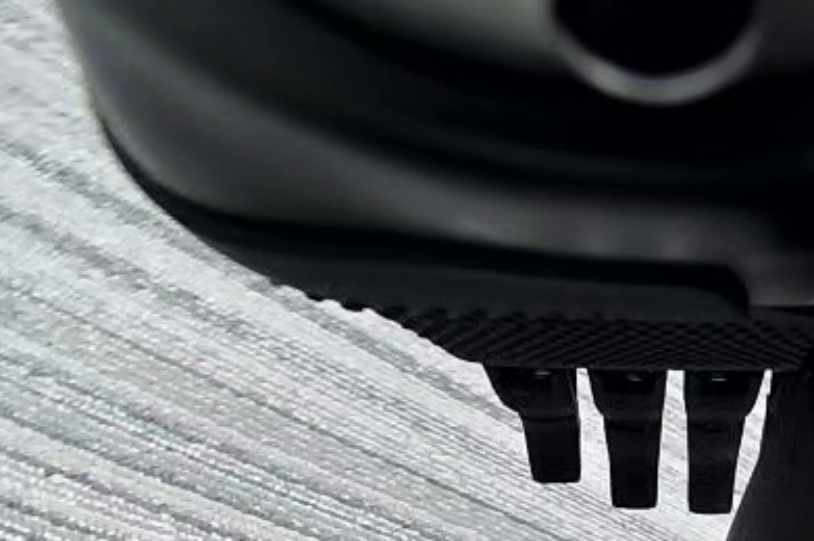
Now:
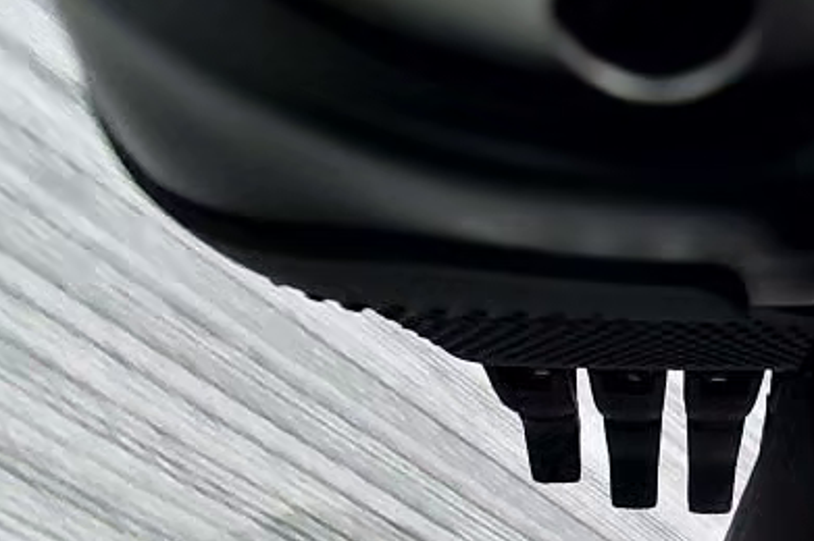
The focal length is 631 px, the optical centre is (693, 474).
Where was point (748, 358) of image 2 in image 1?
on the gripper
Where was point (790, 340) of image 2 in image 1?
on the gripper
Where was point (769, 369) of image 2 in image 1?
on the gripper
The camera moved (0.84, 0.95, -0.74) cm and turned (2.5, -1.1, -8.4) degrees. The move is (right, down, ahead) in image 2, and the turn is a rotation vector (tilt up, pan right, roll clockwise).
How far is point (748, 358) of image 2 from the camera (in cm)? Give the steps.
In image 1: it moves with the camera, so can't triangulate
Depth by eye ≈ 7.8 cm
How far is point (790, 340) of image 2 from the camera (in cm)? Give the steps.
In image 1: it moves with the camera, so can't triangulate
Depth by eye ≈ 7.1 cm
